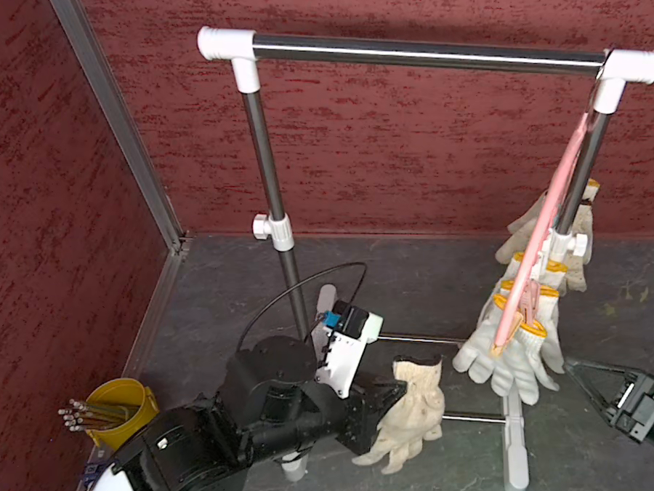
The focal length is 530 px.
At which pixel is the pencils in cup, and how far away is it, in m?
(78, 416), 0.754 m
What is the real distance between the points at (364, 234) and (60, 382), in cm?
67.7
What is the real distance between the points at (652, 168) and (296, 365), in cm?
95.9
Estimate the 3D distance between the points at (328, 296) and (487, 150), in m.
0.438
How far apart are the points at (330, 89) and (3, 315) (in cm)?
63.0
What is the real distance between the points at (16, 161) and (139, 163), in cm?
32.4
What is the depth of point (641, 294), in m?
1.136
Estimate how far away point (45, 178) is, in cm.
82.6
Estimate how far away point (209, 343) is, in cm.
105.3
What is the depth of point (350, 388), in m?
0.532
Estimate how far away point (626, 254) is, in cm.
121.3
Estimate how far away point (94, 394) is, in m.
0.855
